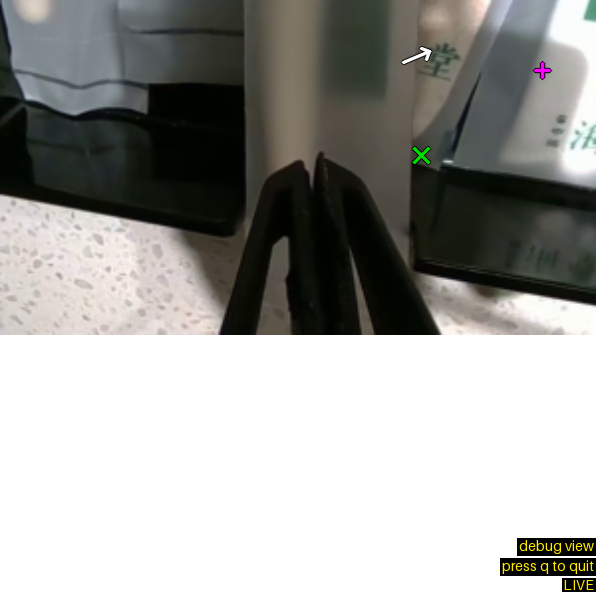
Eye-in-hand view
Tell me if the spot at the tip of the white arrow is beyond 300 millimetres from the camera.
no
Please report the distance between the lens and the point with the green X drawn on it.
176 millimetres
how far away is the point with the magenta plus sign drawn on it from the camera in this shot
157 millimetres
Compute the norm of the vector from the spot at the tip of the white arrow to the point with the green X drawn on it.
29 millimetres
